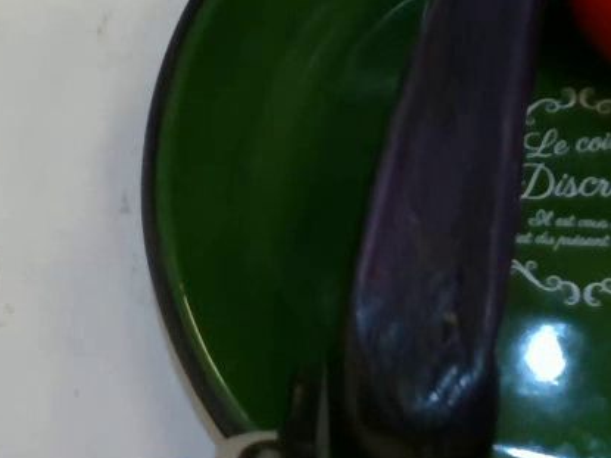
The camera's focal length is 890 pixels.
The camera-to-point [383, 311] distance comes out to 20.7cm.
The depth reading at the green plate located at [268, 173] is 25.4cm.
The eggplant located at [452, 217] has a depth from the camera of 21.2cm.
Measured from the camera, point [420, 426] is 20.3cm away.
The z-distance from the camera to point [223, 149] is 24.7cm.
